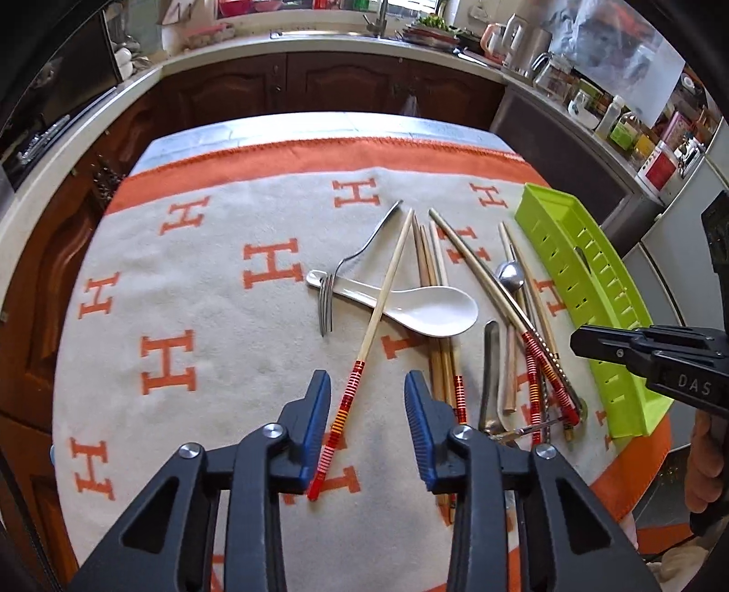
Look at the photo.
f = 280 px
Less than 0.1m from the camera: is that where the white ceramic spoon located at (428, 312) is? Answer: Nope
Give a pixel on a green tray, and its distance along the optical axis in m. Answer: (588, 292), 0.203m
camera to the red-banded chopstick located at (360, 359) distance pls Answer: 0.173m
